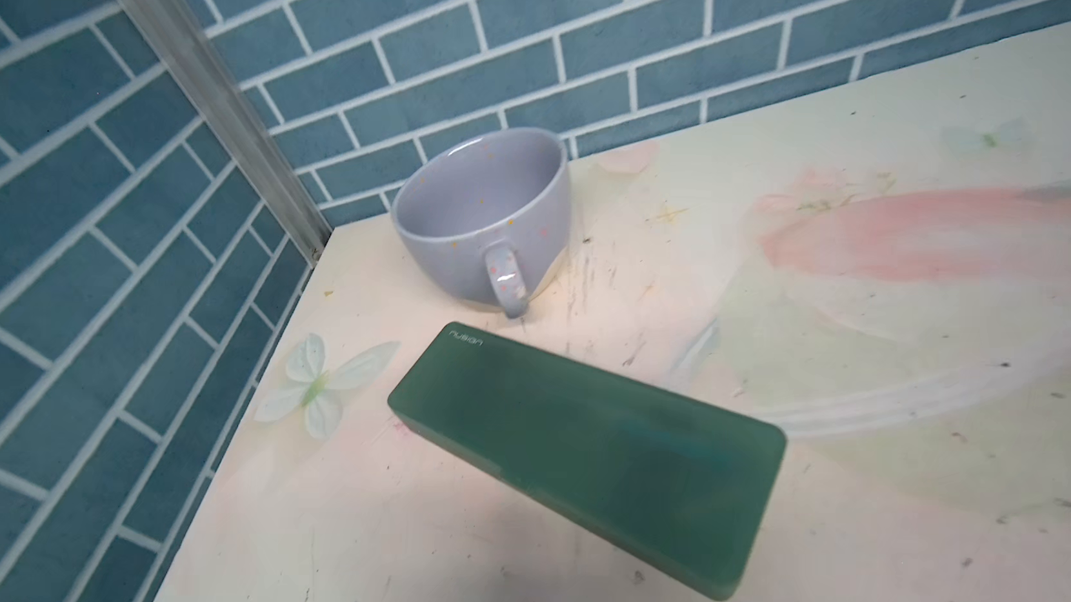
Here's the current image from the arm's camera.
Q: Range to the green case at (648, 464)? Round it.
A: 20 centimetres
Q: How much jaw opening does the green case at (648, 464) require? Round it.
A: 7 centimetres
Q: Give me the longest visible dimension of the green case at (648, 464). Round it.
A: 21 centimetres
